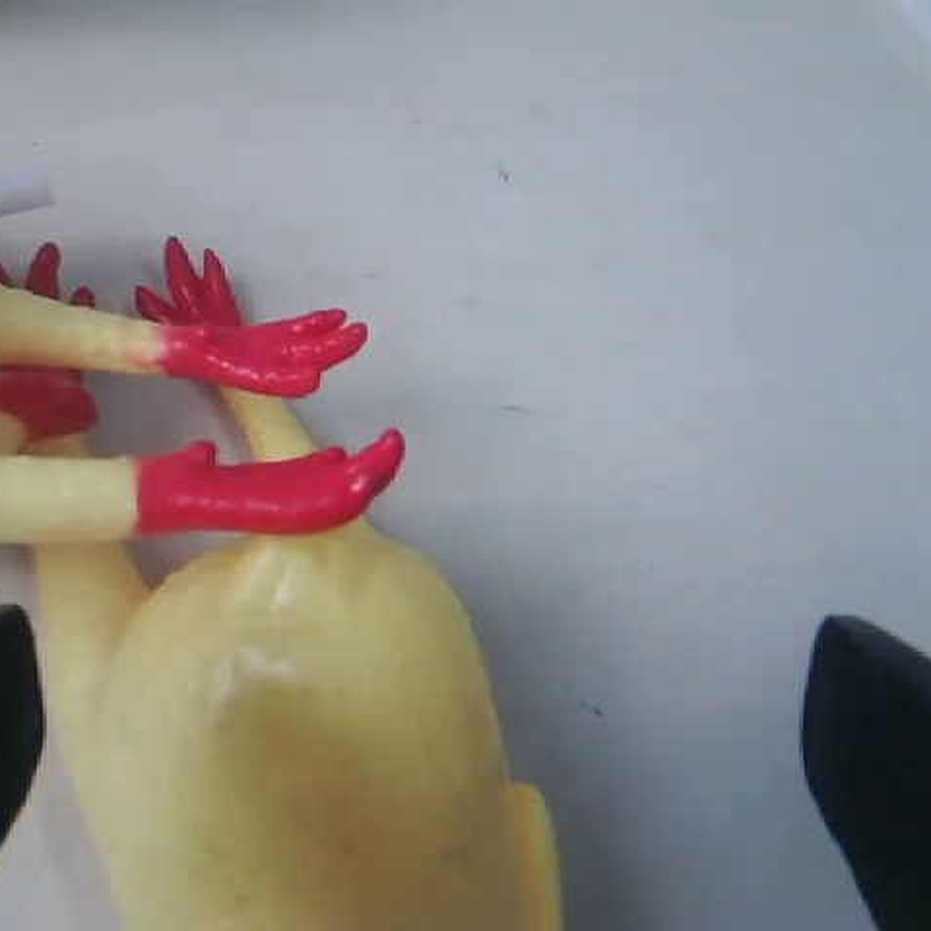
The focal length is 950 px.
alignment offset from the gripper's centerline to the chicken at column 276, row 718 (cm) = 2.6 to the left and 3.5 down
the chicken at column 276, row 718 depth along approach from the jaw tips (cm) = 3.7
